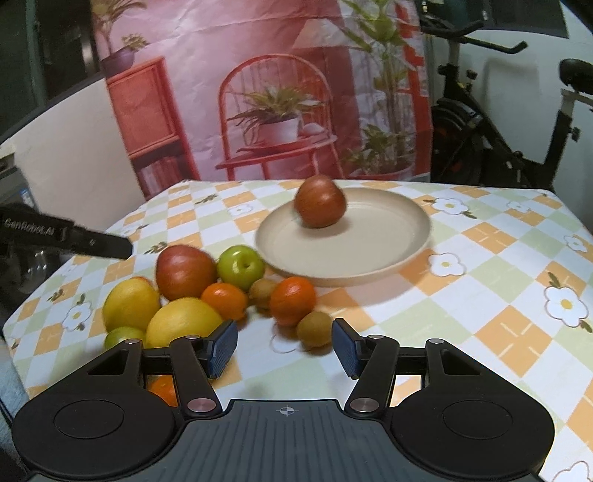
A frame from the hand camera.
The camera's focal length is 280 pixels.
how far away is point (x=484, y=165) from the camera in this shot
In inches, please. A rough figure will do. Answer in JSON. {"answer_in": 37}
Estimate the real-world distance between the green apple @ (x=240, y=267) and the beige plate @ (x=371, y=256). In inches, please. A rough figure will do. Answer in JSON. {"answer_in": 5}
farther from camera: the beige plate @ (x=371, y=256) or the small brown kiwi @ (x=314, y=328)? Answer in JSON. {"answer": "beige plate"}
